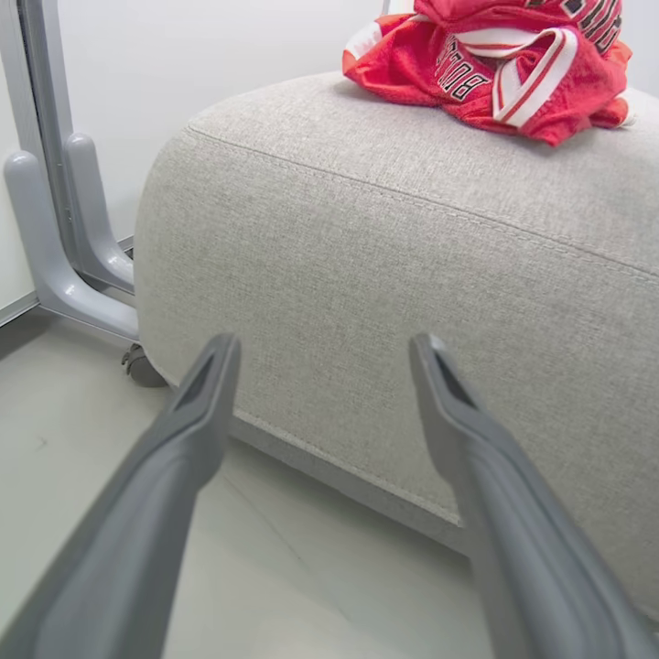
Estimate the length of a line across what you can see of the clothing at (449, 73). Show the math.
True size ≈ 19.2 cm
Endpoints: (342, 73), (625, 73)
Size in the image = 625 - 342 = 283 px
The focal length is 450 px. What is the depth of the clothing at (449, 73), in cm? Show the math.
Distance from the camera = focal length * true size / size in the image = 450 * 19.2 / 283 = 30.5 cm
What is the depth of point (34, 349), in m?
0.565
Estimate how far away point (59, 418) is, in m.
0.489
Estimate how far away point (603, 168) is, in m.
0.278
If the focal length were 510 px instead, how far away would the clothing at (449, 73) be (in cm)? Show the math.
Distance from the camera = focal length * true size / size in the image = 510 * 19.2 / 283 = 34.6 cm
